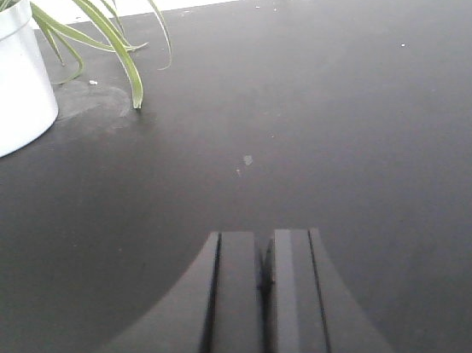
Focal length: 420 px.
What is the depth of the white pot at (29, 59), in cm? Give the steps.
Physical size ≈ 13.8 cm
Edges: (29, 4), (29, 142)
Apparent size = 142 − 4 = 138 px
Depth = focal length × physical size ÷ apparent size = 420 × 13.8 ÷ 138 = 42.0 cm
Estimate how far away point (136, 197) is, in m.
0.352
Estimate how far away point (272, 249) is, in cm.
10.8
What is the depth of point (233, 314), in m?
0.088
